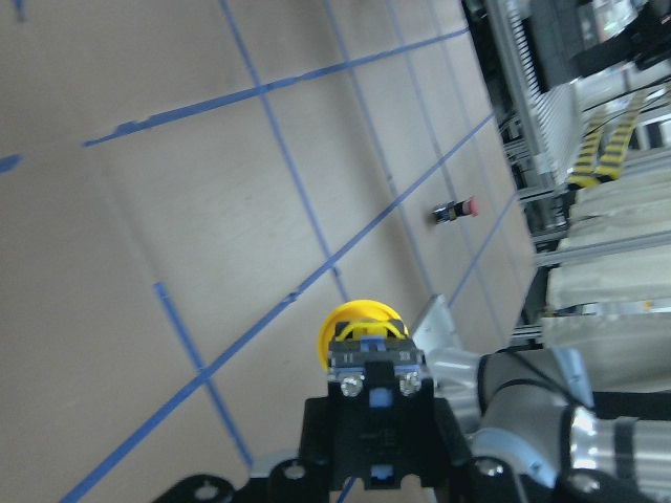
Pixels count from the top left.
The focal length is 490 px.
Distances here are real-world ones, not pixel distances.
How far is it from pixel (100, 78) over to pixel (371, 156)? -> around 458 mm
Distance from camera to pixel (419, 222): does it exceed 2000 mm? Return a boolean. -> false
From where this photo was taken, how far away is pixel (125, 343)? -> around 412 mm
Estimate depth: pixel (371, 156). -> around 807 mm
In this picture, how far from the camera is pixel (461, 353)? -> around 796 mm
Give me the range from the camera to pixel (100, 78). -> around 437 mm
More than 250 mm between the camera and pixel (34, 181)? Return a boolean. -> true
